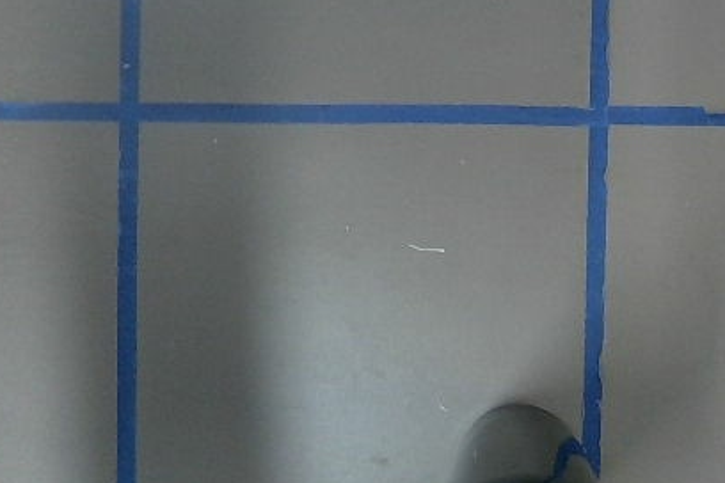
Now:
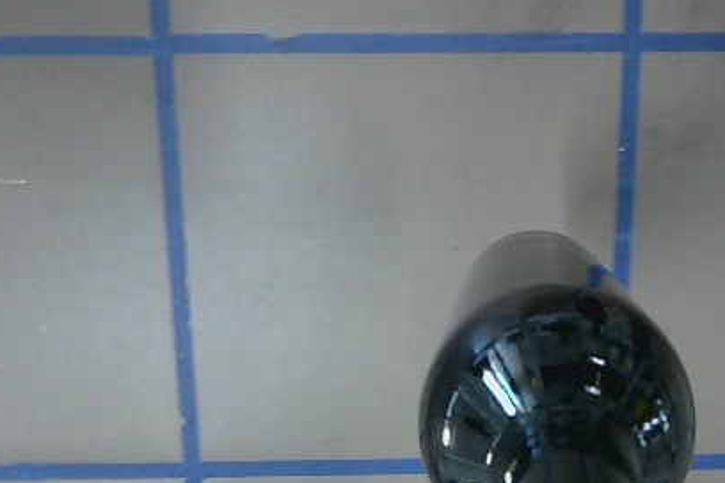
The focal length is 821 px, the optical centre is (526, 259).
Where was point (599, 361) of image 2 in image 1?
moved
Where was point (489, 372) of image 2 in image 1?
moved
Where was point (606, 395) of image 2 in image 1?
moved
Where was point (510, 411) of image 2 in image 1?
moved
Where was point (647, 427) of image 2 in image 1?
moved
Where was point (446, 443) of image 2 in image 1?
moved
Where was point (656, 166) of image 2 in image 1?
out of view
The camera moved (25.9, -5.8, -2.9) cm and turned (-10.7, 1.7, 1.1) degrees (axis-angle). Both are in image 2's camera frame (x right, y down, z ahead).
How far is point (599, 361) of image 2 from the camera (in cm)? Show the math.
In image 1: it moved, so can't triangulate
Estimated depth: about 19.7 cm
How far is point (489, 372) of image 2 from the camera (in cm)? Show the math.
In image 1: it moved, so can't triangulate
Estimated depth: about 19.9 cm
